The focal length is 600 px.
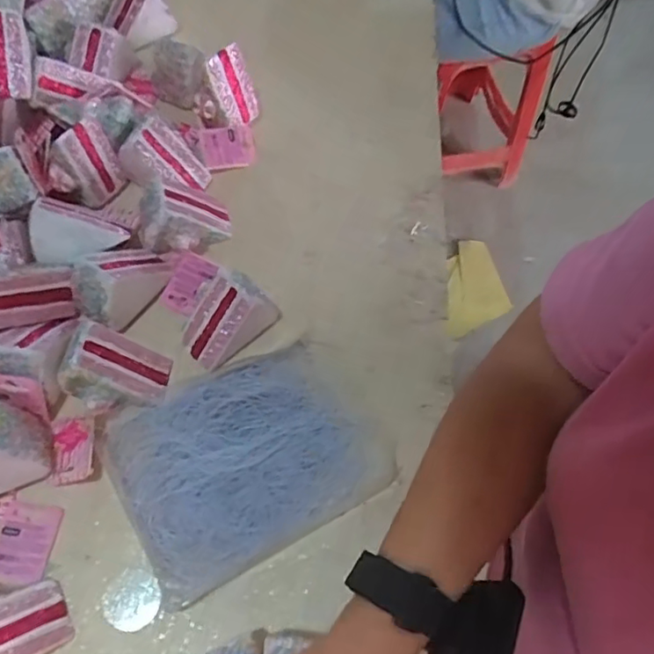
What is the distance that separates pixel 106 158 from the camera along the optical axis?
25.45 inches

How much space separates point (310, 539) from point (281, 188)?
1.353 feet

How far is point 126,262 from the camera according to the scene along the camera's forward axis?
581 mm

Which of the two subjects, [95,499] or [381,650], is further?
[95,499]

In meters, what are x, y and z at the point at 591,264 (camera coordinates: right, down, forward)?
(0.149, -0.036, 0.338)

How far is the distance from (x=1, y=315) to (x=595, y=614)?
0.510 meters

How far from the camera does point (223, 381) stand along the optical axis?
1.836 feet

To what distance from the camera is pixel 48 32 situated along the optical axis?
76.4 cm

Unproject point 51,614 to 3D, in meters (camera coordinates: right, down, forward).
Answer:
(-0.218, 0.228, 0.474)

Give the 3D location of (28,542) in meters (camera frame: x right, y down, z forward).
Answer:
(-0.253, 0.183, 0.507)

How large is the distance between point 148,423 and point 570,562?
1.262 feet

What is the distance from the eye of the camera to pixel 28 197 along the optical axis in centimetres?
58.7

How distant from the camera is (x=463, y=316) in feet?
5.749

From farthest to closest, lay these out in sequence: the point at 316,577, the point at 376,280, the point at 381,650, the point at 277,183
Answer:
the point at 277,183, the point at 376,280, the point at 316,577, the point at 381,650

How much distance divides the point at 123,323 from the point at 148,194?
137 millimetres

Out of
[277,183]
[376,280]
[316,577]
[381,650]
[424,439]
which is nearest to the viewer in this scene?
[381,650]

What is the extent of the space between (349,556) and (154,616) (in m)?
0.167

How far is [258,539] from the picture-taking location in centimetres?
50.9

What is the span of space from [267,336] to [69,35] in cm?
48.9

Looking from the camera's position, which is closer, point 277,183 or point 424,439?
point 424,439

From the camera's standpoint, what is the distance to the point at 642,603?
245 millimetres

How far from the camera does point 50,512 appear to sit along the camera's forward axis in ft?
1.712

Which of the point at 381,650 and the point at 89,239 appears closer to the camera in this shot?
the point at 381,650
